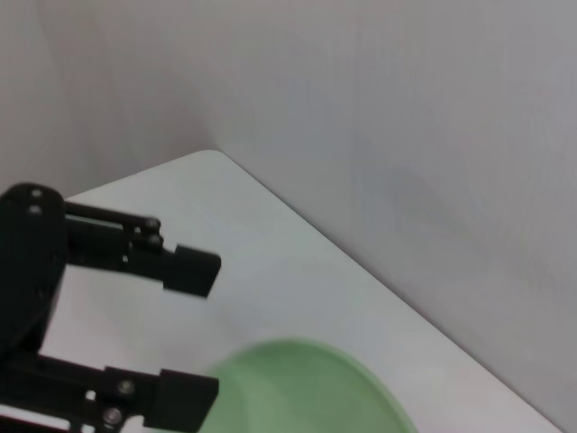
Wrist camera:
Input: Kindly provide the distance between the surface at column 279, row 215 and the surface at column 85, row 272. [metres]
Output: Looks like 0.211 metres.
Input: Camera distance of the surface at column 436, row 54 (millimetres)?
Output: It's 368 millimetres away.
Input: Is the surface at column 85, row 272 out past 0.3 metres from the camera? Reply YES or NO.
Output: YES
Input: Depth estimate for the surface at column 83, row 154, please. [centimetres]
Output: Estimated at 139.5 centimetres.
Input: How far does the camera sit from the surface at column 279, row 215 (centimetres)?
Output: Looks like 61.3 centimetres.
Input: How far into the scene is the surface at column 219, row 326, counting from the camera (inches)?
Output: About 19.0 inches from the camera.
